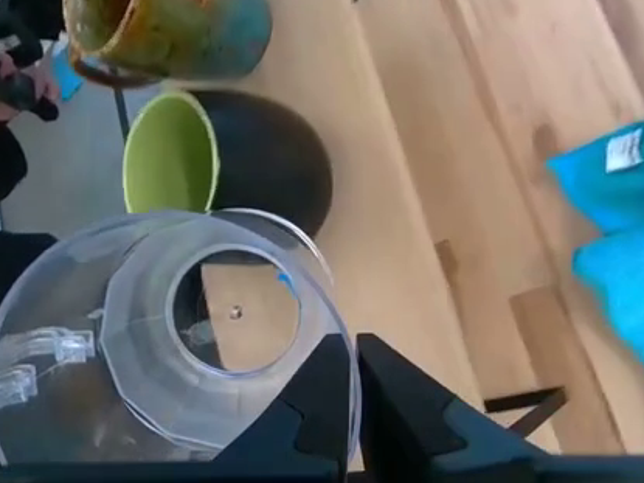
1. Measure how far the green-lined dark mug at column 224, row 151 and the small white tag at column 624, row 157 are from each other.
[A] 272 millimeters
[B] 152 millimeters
A
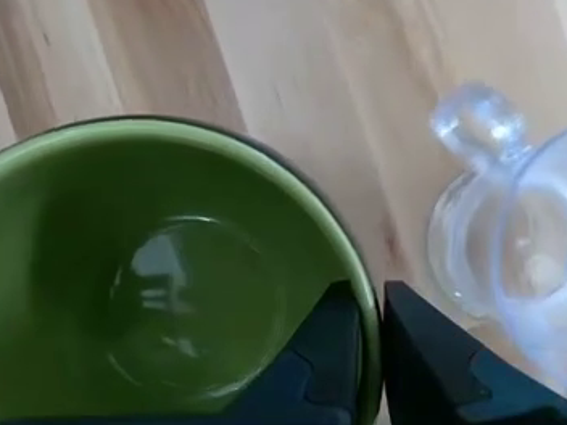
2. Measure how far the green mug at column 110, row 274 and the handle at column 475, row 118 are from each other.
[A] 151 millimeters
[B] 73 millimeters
A
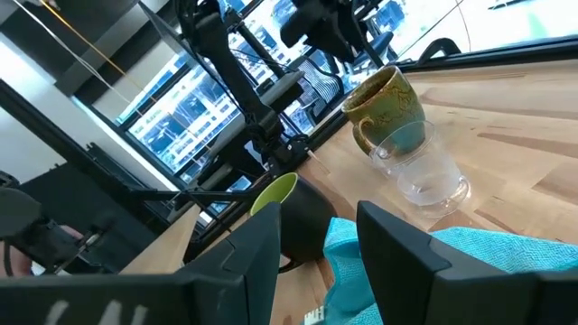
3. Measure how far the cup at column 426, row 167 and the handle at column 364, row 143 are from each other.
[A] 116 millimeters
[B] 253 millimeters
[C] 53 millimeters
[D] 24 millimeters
A
